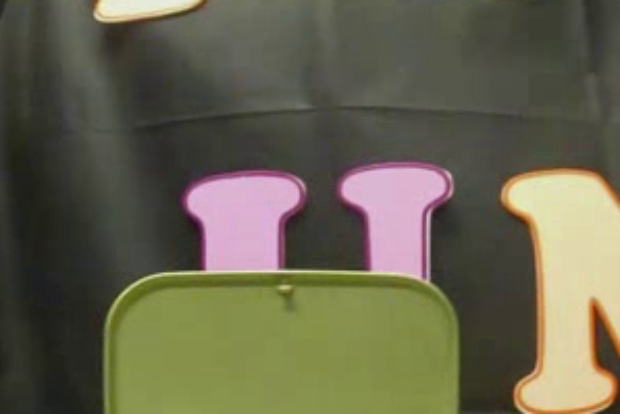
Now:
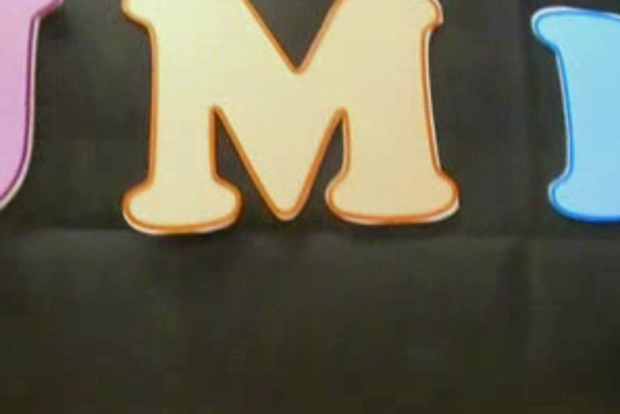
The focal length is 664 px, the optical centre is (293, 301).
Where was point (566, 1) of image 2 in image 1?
out of view
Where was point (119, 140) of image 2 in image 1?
[506, 329]
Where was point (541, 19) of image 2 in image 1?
out of view
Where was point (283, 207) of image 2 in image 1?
out of view
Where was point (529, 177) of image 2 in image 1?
out of view
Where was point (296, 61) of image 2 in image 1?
out of view
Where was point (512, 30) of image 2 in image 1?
out of view
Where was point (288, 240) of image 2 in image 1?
out of view
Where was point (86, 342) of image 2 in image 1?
out of view
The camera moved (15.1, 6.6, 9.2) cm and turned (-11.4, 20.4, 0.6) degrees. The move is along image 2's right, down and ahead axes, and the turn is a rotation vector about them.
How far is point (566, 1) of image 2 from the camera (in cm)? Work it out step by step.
Same point in image 1: out of view, so can't triangulate
Depth by eye ≈ 64.4 cm
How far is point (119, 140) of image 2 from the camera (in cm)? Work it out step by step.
Same point in image 1: (506, 329)
Lens distortion: too large to triangulate
Depth by eye ≈ 62.0 cm
